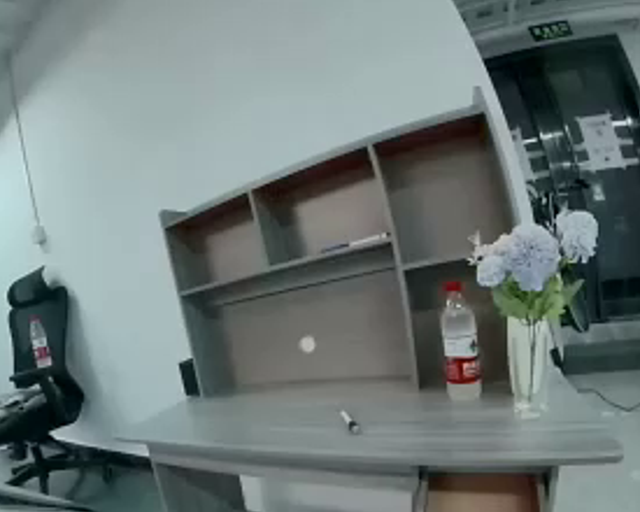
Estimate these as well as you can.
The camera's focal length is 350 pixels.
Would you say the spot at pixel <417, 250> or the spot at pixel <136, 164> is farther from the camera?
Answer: The spot at pixel <136, 164>.
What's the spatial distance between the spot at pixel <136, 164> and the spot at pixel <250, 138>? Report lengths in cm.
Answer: Approx. 49.7 centimetres.
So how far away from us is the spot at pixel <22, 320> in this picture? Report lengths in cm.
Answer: Approx. 138.8 centimetres.
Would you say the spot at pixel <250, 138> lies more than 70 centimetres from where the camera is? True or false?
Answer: True.
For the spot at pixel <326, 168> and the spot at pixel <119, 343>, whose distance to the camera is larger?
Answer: The spot at pixel <119, 343>.
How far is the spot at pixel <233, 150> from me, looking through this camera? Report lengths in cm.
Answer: Approx. 110.1 centimetres.
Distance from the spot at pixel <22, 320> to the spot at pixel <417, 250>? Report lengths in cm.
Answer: Approx. 185.0 centimetres.
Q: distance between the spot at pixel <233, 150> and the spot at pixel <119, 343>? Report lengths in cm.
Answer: Approx. 91.6 centimetres.
